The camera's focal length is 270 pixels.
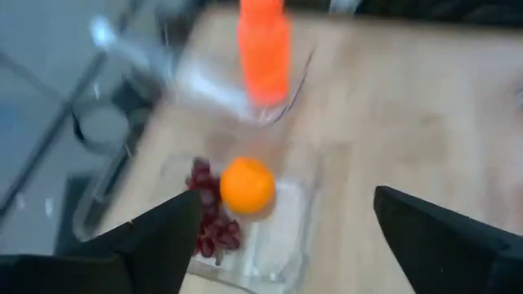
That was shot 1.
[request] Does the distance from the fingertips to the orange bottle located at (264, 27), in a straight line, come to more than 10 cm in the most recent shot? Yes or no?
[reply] Yes
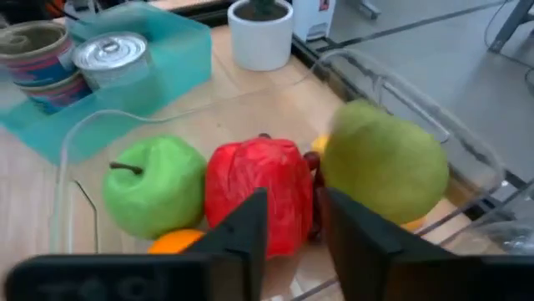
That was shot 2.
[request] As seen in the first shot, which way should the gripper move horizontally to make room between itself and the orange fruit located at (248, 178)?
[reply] right
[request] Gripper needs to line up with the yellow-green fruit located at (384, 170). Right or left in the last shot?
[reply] right
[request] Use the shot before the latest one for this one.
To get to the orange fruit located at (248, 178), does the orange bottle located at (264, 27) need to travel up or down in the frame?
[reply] down
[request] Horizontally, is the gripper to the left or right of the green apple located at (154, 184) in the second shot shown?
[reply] right
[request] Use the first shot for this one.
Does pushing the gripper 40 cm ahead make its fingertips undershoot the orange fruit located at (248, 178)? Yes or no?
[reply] No
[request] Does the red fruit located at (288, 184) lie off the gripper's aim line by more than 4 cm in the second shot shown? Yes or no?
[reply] No
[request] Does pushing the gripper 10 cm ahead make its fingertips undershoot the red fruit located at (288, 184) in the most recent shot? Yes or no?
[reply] No
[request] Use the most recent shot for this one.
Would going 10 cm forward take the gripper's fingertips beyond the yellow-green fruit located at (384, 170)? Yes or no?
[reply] Yes
